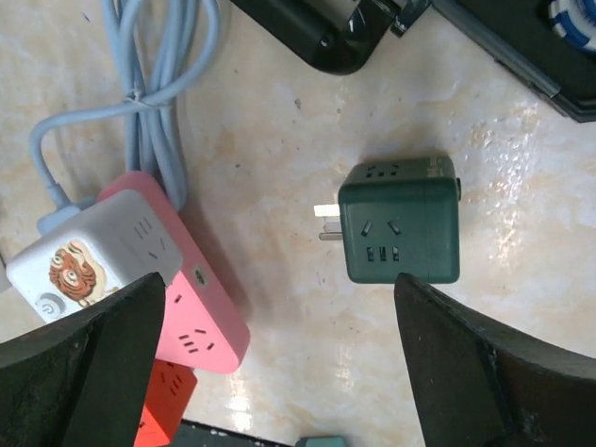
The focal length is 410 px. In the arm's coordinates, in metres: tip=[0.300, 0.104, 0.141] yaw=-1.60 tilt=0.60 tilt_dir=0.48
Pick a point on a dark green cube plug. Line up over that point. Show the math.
Dark green cube plug: at (398, 194)
Spot straight below the gripper: (346, 189)
Gap right in the image ≈ 0.036 m
Gap up in the image ≈ 0.016 m
Image right, in the arm's axes = (cos(yaw), sin(yaw)) = (cos(-1.60), sin(-1.60)) = (-0.029, -1.000)
Image up, in the arm's axes = (-sin(yaw), cos(yaw)) = (1.000, -0.029)
Move = gap right * image right + gap up * image up = 0.036 * (-0.029, -1.000) + 0.016 * (1.000, -0.029) = (0.015, -0.036) m
Goal = tip + move = (0.300, 0.104) + (0.015, -0.036) = (0.315, 0.068) m
Distance to move = sqrt(0.015^2 + (-0.036)^2) = 0.039 m
Lined up already (within 0.02 m)? 0.039 >= 0.02, so no
